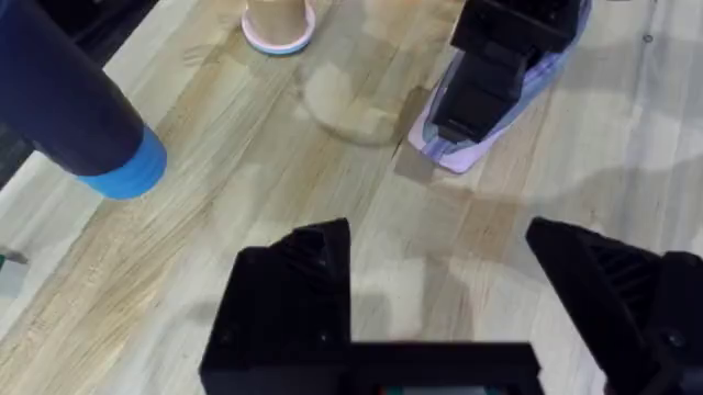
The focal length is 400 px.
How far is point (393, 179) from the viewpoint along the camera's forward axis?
406mm

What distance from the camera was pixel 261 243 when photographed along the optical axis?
1.230 feet

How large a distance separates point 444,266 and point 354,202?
0.106 m

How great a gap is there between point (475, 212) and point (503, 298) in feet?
0.285

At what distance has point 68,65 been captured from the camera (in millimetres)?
263

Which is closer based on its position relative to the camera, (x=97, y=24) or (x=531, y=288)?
(x=531, y=288)

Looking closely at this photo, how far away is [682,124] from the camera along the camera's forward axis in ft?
1.496

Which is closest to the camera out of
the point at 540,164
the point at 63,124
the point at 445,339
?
the point at 63,124

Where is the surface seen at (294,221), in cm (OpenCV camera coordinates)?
(-5.1, 1.9, 38.4)

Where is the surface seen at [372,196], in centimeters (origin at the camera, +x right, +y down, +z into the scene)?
(2.4, -0.5, 39.8)

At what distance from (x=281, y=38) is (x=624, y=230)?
406 mm

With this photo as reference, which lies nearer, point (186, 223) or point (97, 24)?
point (186, 223)

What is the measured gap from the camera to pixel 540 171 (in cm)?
42.2

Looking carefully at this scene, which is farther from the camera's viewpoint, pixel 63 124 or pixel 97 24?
pixel 97 24

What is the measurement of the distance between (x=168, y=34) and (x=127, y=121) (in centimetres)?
16.6

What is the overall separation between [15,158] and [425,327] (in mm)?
1516

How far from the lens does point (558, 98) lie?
1.491 ft

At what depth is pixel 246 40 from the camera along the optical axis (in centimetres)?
44.7

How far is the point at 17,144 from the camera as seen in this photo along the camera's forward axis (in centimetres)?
132.4

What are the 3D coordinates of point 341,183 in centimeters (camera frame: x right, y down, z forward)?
(-0.7, -1.8, 40.0)

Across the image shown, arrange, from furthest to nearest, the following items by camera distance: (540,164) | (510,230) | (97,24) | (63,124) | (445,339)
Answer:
(97,24), (540,164), (510,230), (445,339), (63,124)

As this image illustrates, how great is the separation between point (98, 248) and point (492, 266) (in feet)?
1.201

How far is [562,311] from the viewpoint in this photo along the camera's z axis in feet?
1.231
